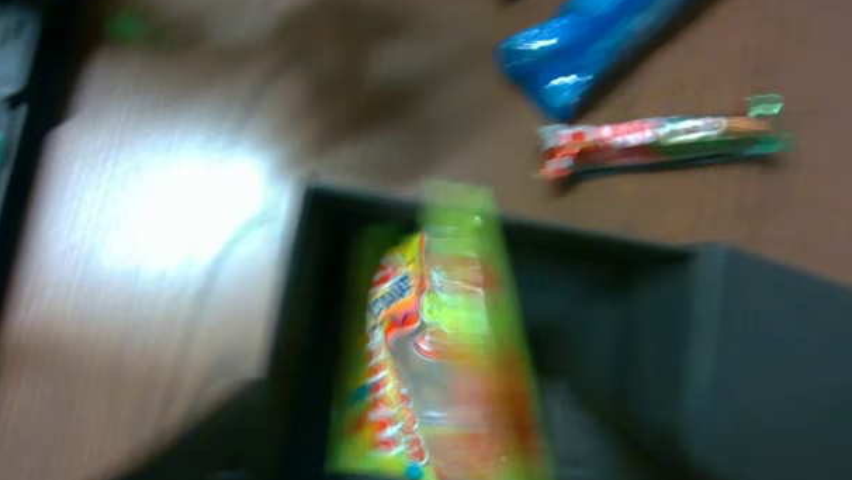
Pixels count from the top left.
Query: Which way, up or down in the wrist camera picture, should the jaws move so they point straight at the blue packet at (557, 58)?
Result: up
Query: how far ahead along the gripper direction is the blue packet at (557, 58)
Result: roughly 0.211 meters
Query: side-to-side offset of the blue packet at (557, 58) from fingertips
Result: 0.090 meters right
